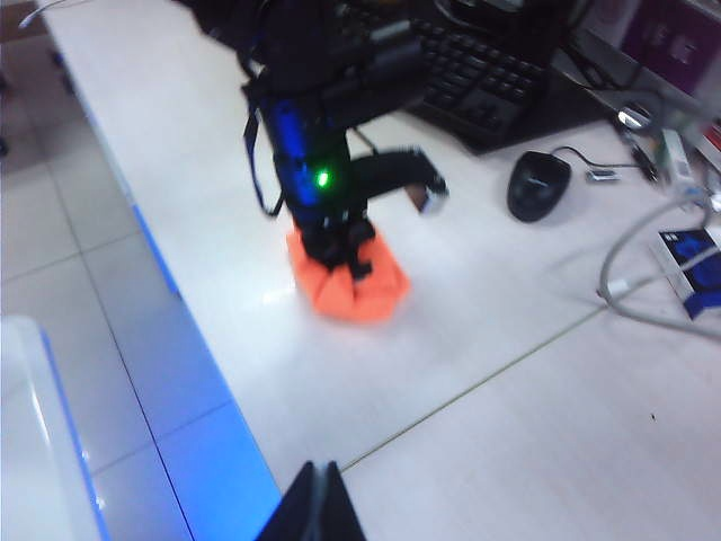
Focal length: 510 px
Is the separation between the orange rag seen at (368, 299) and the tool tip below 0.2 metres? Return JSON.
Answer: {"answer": false}
